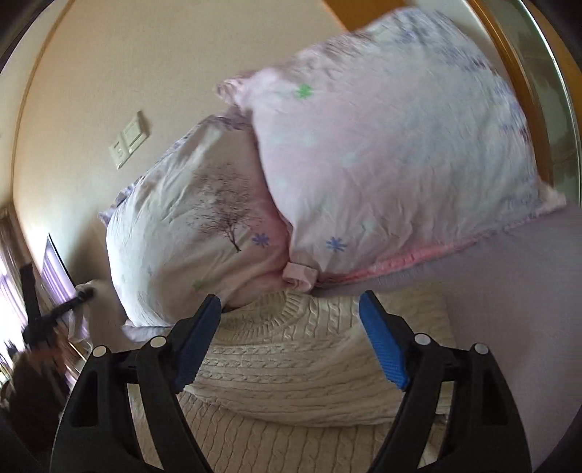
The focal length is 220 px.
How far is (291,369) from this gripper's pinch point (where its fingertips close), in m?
0.120

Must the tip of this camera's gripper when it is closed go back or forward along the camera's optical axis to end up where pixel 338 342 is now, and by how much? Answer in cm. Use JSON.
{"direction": "forward", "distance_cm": 7.7}

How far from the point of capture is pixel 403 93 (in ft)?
0.514

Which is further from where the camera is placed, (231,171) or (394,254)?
(231,171)

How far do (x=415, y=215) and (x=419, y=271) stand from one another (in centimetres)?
7.9

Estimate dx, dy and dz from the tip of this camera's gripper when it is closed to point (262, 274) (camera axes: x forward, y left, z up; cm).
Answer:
(17.5, 3.9, -1.2)

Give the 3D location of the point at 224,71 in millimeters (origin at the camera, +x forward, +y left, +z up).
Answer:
(351, 133, 341)

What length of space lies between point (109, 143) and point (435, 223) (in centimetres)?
80.7

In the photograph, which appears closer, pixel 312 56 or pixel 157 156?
pixel 312 56

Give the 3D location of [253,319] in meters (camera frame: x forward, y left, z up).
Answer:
(0.287, 0.050, -0.108)

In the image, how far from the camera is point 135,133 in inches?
17.76

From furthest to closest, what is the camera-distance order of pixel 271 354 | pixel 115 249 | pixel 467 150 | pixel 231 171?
pixel 115 249 → pixel 231 171 → pixel 271 354 → pixel 467 150

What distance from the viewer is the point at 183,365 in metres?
0.064

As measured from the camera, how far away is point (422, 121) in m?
0.158

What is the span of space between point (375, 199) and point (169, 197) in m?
0.276

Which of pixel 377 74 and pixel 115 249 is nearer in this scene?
pixel 377 74

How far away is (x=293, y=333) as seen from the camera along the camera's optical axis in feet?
0.805

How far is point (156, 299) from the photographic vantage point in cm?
32.6

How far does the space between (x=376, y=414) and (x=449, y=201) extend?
0.198 m

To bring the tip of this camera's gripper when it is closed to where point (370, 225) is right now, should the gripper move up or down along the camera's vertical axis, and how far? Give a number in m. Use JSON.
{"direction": "up", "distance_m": 0.050}

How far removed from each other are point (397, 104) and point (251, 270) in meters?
0.265

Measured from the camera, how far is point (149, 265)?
0.316m

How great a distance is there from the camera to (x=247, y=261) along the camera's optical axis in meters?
0.302

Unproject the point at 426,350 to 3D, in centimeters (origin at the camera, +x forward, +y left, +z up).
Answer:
(6.1, -4.8, -3.9)

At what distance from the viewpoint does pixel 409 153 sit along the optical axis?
0.173m

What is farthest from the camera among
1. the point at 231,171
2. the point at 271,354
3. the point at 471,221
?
the point at 231,171

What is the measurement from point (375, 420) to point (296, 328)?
0.484ft
